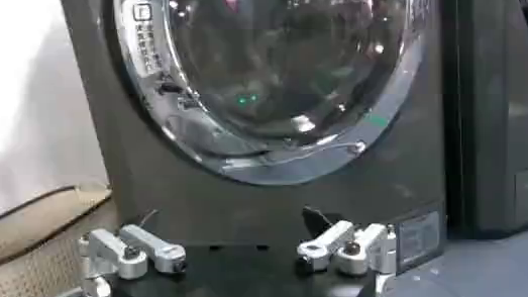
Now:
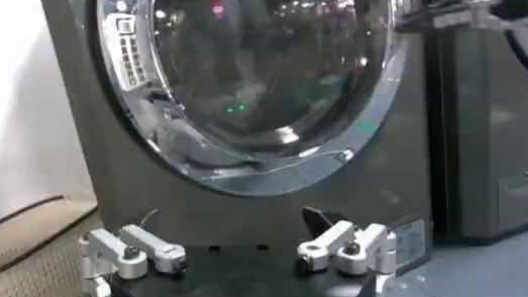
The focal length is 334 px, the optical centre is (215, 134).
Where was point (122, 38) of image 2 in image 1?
[139, 24]
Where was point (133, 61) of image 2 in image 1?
[150, 47]
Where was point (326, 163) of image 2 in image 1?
[339, 154]
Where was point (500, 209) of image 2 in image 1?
[517, 203]
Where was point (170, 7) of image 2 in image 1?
out of view
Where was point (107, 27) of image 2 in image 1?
[124, 13]
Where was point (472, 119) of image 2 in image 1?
[491, 111]
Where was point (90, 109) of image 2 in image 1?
[105, 98]
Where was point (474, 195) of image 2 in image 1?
[491, 189]
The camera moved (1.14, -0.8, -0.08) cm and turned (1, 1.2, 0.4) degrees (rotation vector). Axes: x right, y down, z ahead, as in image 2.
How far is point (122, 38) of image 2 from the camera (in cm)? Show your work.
Match in image 1: (139, 24)
Lens distortion: small
Without the rotation = (139, 24) rotated by (-1, -1.2, -0.4) degrees = (131, 30)
Parallax in x = 131 − 122 = 9 px, too small to triangulate
Estimated depth ≈ 46.6 cm
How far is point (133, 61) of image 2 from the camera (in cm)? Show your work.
Match in image 1: (150, 47)
Lens distortion: small
Without the rotation = (150, 47) rotated by (-1, -1.2, -0.4) degrees = (142, 53)
Parallax in x = 142 − 133 = 9 px, too small to triangulate
Estimated depth ≈ 47.3 cm
